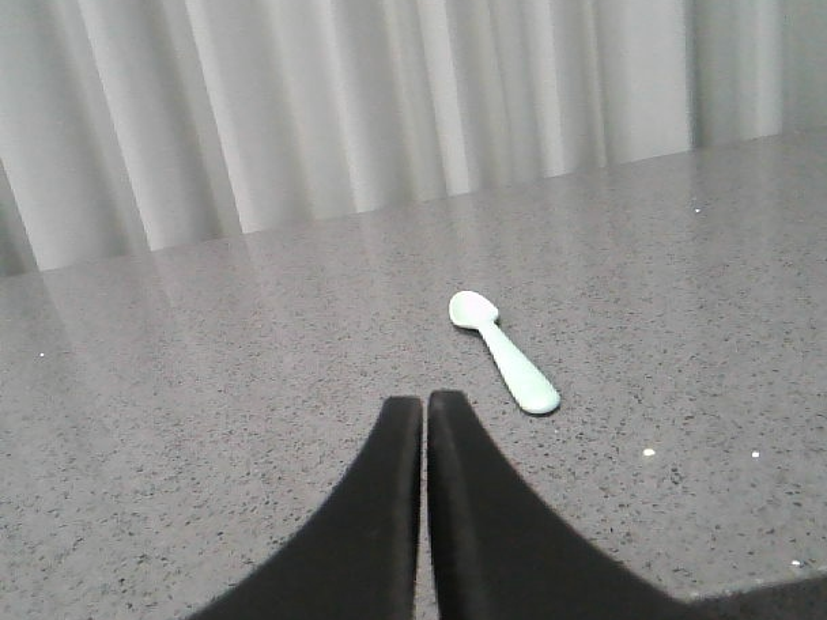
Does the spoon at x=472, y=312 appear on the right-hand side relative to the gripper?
Yes.
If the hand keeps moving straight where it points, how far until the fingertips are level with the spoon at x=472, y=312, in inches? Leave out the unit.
12.9
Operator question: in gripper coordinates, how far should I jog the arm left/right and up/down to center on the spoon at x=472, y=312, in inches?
right: 1.7, then down: 5.1
